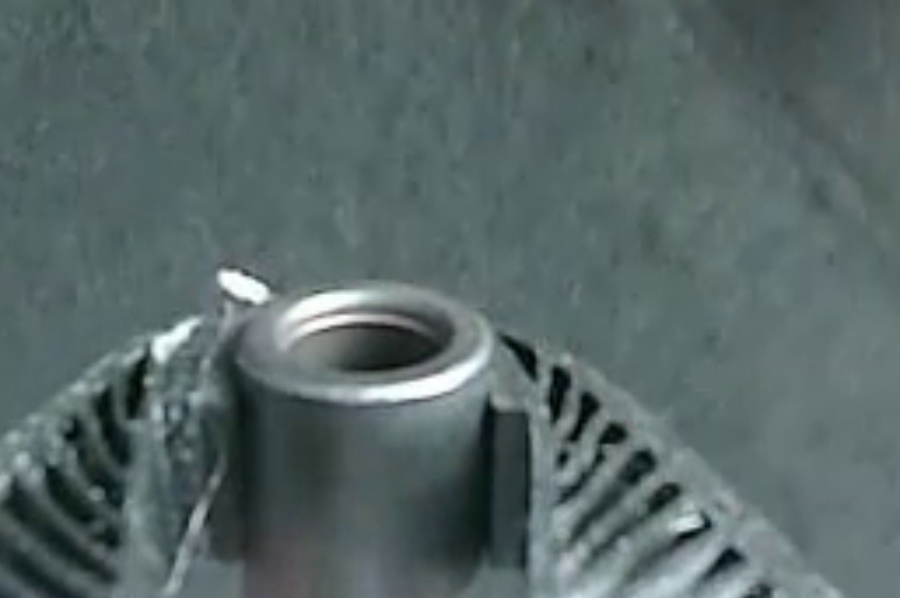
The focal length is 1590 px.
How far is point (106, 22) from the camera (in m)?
0.301
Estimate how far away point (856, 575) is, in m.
0.325
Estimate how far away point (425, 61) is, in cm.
31.2
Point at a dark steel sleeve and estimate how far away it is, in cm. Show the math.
Position in the image: (362, 382)
Edge pixels: (246, 549), (485, 549)
Span in the image = 485 - 246 = 239 px
Physical span ≈ 1.9 cm
Depth = focal length · physical span / span in the image = 1590 · 1.9 / 239 = 12.6 cm
